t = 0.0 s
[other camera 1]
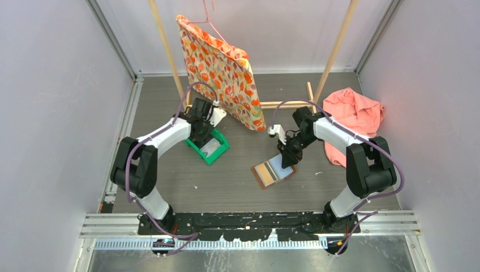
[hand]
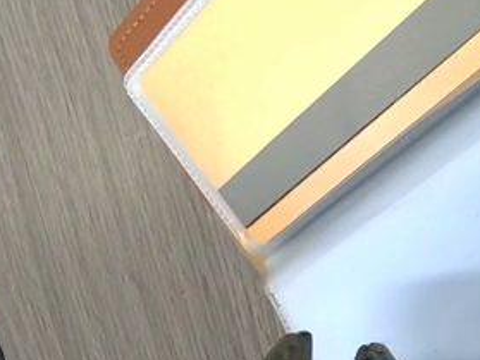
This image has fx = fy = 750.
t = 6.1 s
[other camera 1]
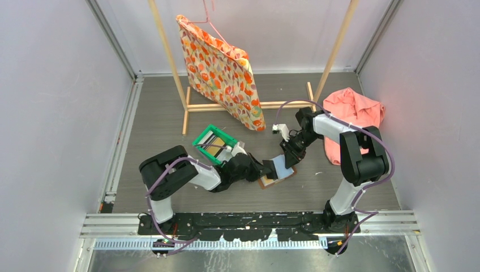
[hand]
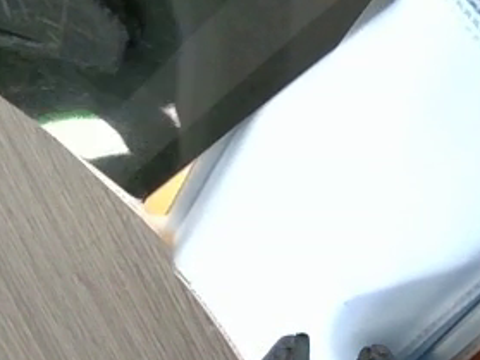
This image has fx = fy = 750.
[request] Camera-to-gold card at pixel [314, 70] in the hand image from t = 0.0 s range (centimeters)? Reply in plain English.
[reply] The z-distance from the camera to the gold card at pixel [314, 70] in the hand image from t = 0.0 s is 17.8 centimeters.
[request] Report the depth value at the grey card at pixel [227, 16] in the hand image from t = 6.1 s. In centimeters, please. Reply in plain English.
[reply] The grey card at pixel [227, 16] in the hand image from t = 6.1 s sits 14.5 centimeters from the camera.
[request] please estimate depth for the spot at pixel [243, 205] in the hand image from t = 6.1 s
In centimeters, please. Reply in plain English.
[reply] The picture puts the spot at pixel [243, 205] in the hand image from t = 6.1 s at a depth of 16.4 centimeters.
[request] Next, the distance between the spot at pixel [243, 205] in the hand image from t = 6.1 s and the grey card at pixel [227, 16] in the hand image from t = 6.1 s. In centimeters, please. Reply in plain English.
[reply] distance from the spot at pixel [243, 205] in the hand image from t = 6.1 s to the grey card at pixel [227, 16] in the hand image from t = 6.1 s is roughly 4.1 centimeters
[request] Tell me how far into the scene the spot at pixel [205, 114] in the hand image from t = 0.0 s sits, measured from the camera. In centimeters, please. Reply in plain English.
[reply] The depth of the spot at pixel [205, 114] in the hand image from t = 0.0 s is 19.5 centimeters.
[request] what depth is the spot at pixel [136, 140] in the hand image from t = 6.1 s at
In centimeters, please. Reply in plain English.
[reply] The distance between the camera and the spot at pixel [136, 140] in the hand image from t = 6.1 s comes out to 17.0 centimeters.
